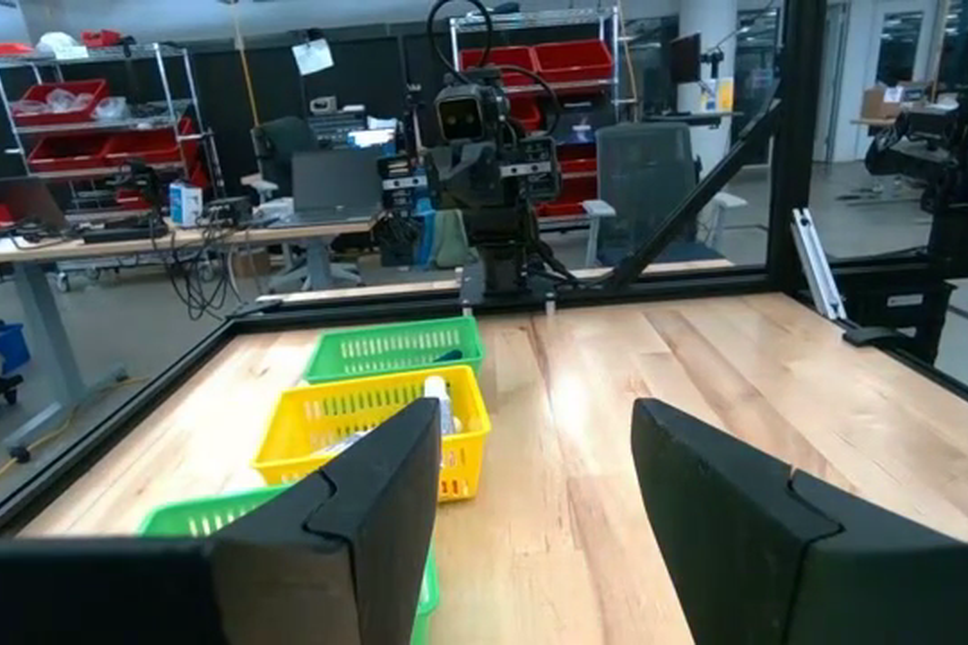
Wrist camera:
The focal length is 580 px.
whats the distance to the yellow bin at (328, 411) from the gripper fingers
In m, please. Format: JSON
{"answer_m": 0.380}
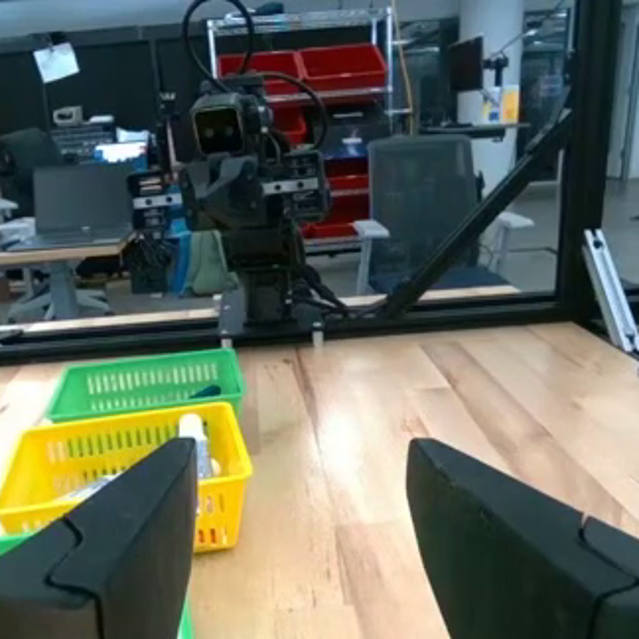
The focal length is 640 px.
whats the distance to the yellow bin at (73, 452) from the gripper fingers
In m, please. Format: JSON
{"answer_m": 0.380}
